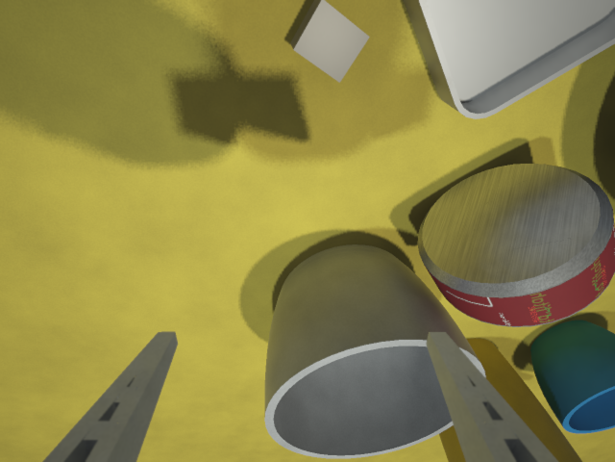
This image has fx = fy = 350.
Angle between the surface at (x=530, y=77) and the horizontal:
90°
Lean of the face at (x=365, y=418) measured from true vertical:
3°
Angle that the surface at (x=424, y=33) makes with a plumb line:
0°
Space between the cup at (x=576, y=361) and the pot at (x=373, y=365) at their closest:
5.0 inches
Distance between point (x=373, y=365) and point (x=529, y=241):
6.0 inches
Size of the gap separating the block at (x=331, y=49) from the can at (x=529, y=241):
3.6 inches
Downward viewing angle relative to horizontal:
53°
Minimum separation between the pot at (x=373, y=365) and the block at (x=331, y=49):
3.8 inches
